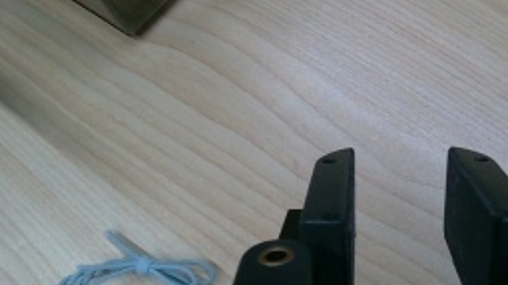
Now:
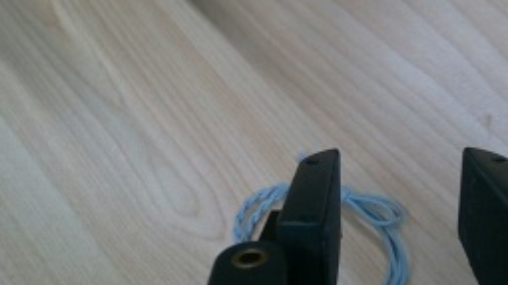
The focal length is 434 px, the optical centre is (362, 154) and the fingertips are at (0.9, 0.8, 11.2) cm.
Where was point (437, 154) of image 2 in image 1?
[248, 207]
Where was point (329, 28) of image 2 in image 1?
[137, 102]
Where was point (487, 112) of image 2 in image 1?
[293, 158]
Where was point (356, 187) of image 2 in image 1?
[169, 254]
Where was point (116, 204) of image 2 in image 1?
out of view
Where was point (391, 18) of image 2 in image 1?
[197, 84]
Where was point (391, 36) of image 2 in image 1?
[198, 101]
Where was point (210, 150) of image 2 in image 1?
[15, 244]
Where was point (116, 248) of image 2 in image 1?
out of view
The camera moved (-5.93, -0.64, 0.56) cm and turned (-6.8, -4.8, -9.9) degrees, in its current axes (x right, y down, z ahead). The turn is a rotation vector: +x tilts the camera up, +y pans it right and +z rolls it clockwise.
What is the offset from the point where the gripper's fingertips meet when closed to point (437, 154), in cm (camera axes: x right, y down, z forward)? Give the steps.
Same point in image 1: (248, 207)
Lens distortion: small
With the camera's turn undone = (248, 207) rotated by (6.8, 4.8, 9.9) degrees = (284, 138)
Shift in x = 284 − 437 = -153 px
Pixels from centre = 284 − 362 = -78 px
Depth = (focal length × move right − pixels from centre × move ahead) / shift = (434 × (-5.93) − (-78) × 0.56) / (-153) = (-2573.62 − (-43.68)) / (-153) = -2529.94 / (-153) = 16.5 cm
Right of the camera = (x − centre x) × depth / focal length = (437 − 362) × 16.5 / 434 = 2.9 cm
Down from the camera = (y − centre y) × depth / focal length = (154 − 154) × 16.5 / 434 = 0.0 cm
Offset = (right, down, depth) − fingertips = (2.9, 0.0, 16.5) − (0.9, 0.8, 11.2) = (2.0, -0.8, 5.3) cm
Between the fingers? no
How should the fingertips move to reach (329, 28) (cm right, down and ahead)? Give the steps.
Same point in image 1: (137, 102)
Lens distortion: small
With the camera's turn undone = (137, 102) rotated by (6.8, 4.8, 9.9) degrees = (192, 17)
Shift in x = 192 − 329 = -137 px
Pixels from centre = 192 − 362 = -170 px
Depth = (focal length × move right − pixels from centre × move ahead) / shift = (434 × (-5.93) − (-170) × 0.56) / (-137) = (-2573.62 − (-95.2)) / (-137) = -2478.42 / (-137) = 18.1 cm
Right of the camera = (x − centre x) × depth / focal length = (329 − 362) × 18.1 / 434 = -1.4 cm
Down from the camera = (y − centre y) × depth / focal length = (28 − 154) × 18.1 / 434 = -5.3 cm
Offset = (right, down, depth) − fingertips = (-1.4, -5.3, 18.1) − (0.9, 0.8, 11.2) = (-2.3, -6.1, 6.9) cm
Between the fingers? no
